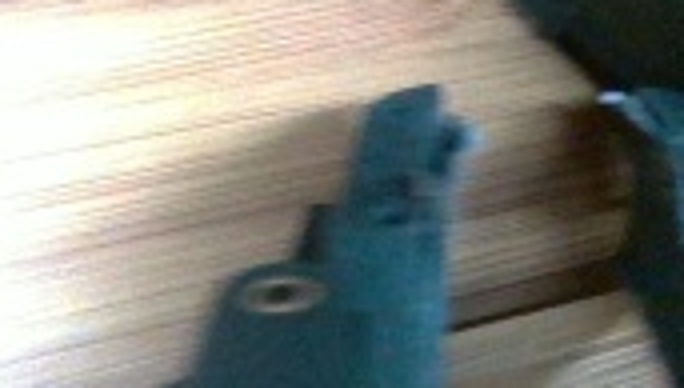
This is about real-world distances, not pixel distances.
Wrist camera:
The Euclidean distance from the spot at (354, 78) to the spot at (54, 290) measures 0.048 meters.
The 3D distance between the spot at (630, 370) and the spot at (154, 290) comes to 0.062 meters.
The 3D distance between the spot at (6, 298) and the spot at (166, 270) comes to 0.019 meters.
